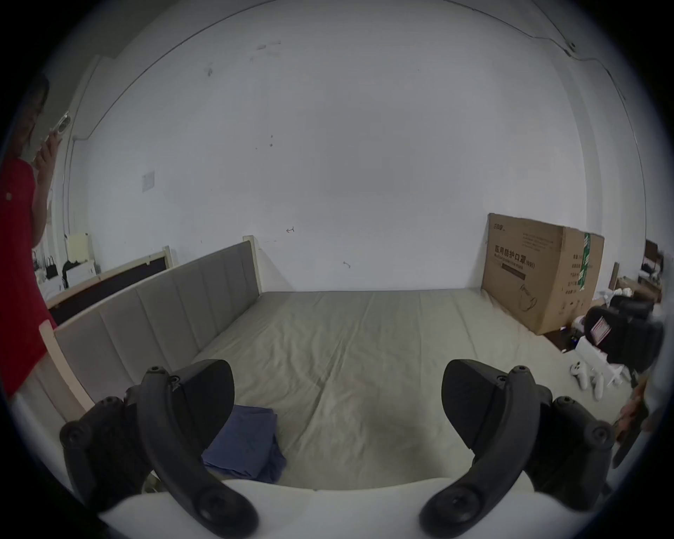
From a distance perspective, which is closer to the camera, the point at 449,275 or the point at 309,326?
the point at 309,326

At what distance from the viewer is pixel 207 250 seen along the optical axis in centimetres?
125.7

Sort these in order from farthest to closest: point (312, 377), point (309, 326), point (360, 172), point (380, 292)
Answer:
point (380, 292), point (360, 172), point (309, 326), point (312, 377)

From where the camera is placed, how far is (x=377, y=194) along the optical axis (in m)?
1.053

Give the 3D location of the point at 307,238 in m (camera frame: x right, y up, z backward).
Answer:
(-0.175, 0.189, -1.172)

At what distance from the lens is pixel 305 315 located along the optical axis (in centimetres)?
95.7

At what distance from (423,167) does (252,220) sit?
3.528 ft

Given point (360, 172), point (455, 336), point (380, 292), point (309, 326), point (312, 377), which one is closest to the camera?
point (312, 377)

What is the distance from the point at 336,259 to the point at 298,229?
11.37 inches

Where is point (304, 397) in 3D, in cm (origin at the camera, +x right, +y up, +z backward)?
(-9.3, -36.1, -49.1)

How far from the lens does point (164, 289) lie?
0.522 metres

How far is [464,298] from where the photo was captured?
101.2 cm

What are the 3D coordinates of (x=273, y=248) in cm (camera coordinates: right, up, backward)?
(-40.1, 13.8, -121.1)

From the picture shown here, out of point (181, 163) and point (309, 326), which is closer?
point (309, 326)

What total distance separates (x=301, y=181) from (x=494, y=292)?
1.349 meters

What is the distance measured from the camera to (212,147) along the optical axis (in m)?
1.036

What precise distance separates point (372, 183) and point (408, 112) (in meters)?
0.506

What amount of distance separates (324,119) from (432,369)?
131.4cm

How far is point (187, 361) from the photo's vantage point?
22.88 inches

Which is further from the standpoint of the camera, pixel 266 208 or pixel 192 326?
pixel 266 208

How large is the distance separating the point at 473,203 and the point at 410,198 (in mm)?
417

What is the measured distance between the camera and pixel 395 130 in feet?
3.018

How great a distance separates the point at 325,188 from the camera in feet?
3.517
